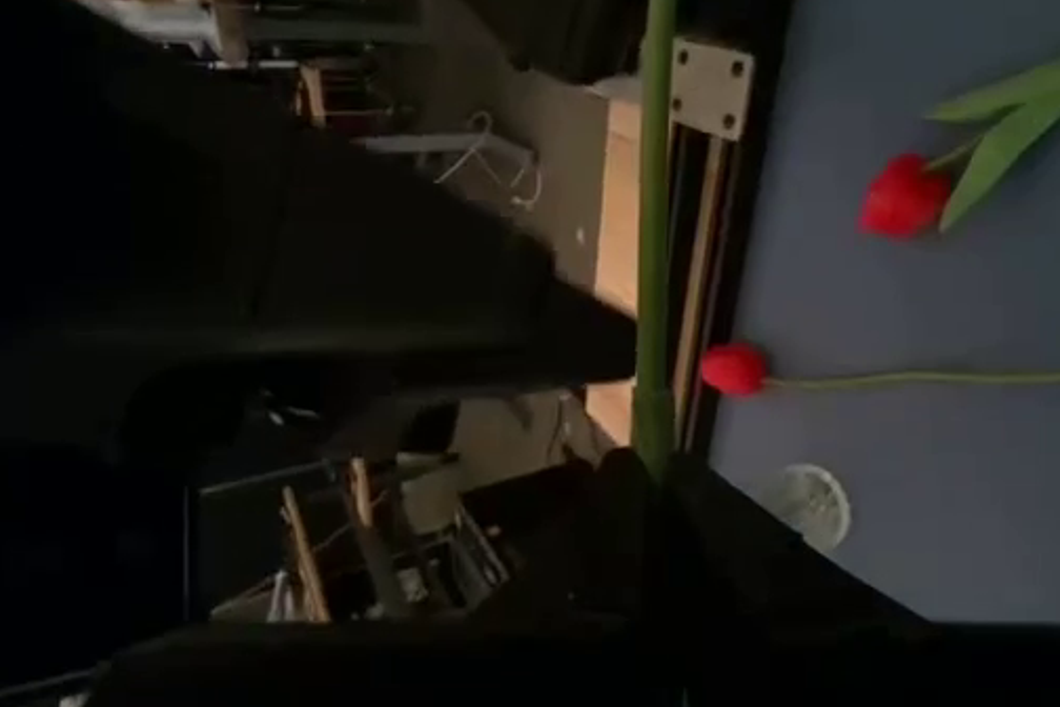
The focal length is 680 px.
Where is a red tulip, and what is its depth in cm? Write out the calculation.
Position in the image: (911, 190)
Edges: (876, 180), (934, 222)
Size in the image = √((934 − 876)² + (222 − 180)²) = 72 px
True size ≈ 3.4 cm
Depth = focal length × true size ÷ size in the image = 680 × 3.4 ÷ 72 = 32.1 cm
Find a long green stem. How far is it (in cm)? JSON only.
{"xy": [655, 411], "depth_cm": 10.6}
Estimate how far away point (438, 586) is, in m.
3.732
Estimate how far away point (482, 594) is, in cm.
241.3
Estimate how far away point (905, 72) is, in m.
0.335
